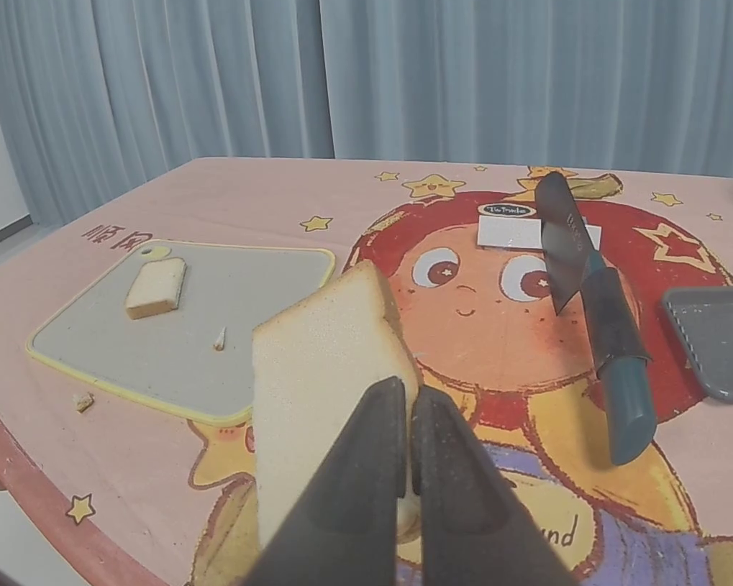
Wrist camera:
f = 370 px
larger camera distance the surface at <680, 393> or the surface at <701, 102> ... The surface at <701, 102>.
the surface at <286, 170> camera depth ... 60 cm.
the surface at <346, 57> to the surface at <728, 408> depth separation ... 75 cm.
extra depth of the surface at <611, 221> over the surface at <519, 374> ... 12 cm.
